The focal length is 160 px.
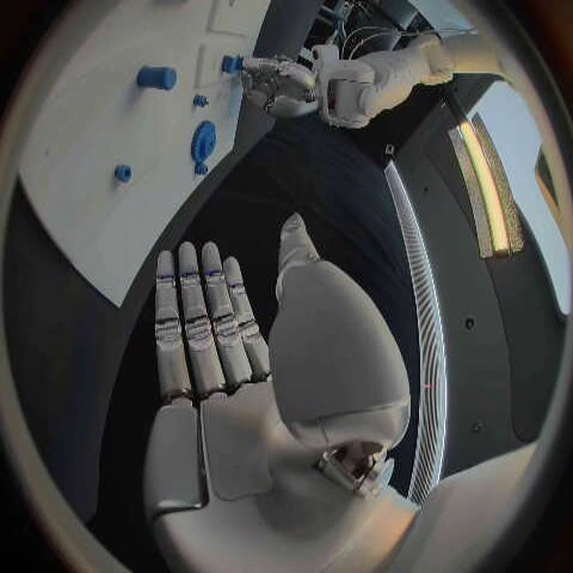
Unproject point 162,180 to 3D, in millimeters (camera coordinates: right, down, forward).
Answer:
(-169, -118, 170)

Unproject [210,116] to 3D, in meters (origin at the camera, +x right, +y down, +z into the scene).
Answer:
(-0.123, -0.230, 0.198)

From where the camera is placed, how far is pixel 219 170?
0.36 metres

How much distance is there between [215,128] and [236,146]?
185 mm

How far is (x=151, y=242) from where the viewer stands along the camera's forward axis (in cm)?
19.6

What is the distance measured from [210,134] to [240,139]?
23.2 centimetres

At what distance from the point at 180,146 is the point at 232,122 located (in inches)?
6.70

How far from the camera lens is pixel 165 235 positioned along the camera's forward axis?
248 mm

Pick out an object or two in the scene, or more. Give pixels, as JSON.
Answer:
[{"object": "black table", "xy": [334, 179]}]

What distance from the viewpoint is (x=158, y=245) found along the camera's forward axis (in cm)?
23.5

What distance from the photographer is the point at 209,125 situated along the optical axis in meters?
0.20

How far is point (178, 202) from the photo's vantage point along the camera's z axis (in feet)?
0.76

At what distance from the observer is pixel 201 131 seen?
0.621ft

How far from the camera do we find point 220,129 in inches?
9.82
